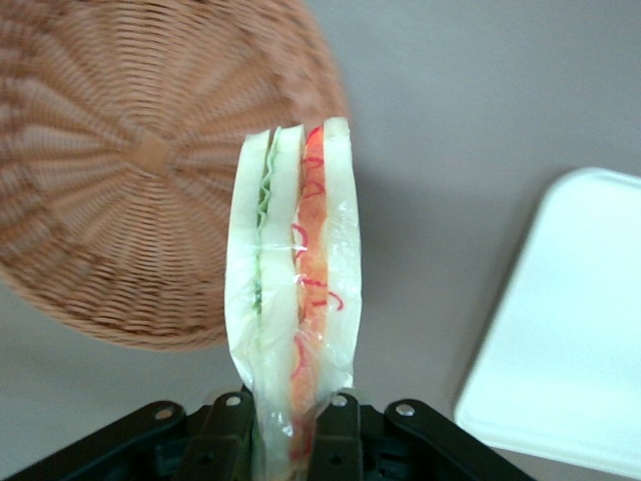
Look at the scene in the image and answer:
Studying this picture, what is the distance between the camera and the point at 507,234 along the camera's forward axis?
0.313 meters

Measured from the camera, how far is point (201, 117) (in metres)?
0.282

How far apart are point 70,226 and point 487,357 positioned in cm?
37.5

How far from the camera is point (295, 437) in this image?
114 millimetres

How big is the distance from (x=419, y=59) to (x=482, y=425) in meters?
0.332

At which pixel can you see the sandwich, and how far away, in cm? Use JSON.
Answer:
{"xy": [292, 301], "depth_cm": 12.4}

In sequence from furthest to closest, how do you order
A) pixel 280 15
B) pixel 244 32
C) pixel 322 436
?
pixel 244 32 → pixel 280 15 → pixel 322 436

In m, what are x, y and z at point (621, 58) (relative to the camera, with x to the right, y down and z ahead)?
(0.207, -0.130, 0.269)

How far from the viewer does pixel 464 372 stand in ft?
1.171

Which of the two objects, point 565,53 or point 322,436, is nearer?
point 322,436

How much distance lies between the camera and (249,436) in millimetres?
112

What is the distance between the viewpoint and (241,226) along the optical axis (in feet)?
0.440

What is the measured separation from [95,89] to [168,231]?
115 millimetres

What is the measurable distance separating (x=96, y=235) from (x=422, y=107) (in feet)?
0.912

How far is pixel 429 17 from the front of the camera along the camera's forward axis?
0.266 metres

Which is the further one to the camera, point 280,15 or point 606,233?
point 606,233

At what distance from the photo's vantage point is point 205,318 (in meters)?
0.303

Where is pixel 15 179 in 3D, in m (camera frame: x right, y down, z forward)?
(-0.239, -0.051, 0.300)
